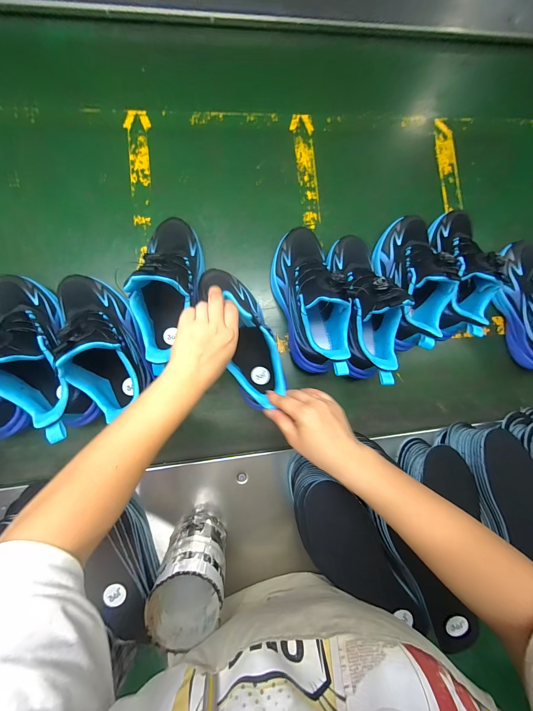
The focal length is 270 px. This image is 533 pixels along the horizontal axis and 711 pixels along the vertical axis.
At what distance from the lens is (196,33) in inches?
20.89

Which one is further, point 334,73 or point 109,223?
point 334,73

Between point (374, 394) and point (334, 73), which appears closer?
point (374, 394)

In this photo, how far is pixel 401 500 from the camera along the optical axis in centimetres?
25.3

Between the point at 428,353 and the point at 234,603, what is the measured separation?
509 mm

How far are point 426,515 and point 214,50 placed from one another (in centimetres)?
87.5

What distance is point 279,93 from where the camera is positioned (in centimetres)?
63.8

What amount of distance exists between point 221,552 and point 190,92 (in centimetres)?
87.9

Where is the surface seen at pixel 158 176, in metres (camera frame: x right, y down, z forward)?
(-0.191, -0.317, 0.478)

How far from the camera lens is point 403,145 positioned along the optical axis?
53.6 cm

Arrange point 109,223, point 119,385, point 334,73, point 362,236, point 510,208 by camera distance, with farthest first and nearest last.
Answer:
point 334,73
point 510,208
point 362,236
point 109,223
point 119,385

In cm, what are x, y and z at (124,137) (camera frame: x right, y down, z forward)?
(-25.2, -38.4, 47.6)

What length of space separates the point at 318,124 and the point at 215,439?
625 mm

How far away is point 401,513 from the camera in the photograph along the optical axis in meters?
0.25

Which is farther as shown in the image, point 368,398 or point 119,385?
point 368,398

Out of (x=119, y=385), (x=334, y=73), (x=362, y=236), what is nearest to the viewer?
(x=119, y=385)

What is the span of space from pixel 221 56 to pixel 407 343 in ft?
2.31

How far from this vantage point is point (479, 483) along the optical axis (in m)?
0.40

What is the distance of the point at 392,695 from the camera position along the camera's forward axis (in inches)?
6.53

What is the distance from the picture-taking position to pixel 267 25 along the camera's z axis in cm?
55.0

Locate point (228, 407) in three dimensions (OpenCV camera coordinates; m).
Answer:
(-0.065, 0.087, 0.456)

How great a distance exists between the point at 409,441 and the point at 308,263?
0.34m

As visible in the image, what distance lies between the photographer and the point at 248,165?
1.621ft
